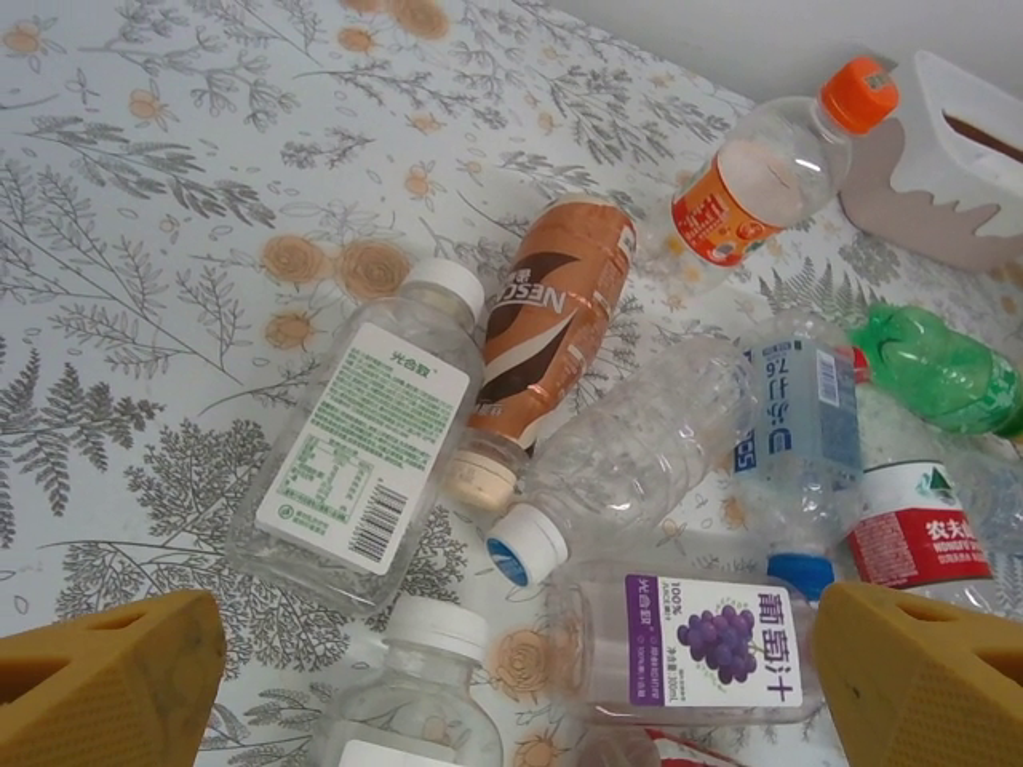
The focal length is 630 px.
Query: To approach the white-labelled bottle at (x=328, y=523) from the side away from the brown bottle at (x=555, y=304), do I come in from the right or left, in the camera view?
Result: left
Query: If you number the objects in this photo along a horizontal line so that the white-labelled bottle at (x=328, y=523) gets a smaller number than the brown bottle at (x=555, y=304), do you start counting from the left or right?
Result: left
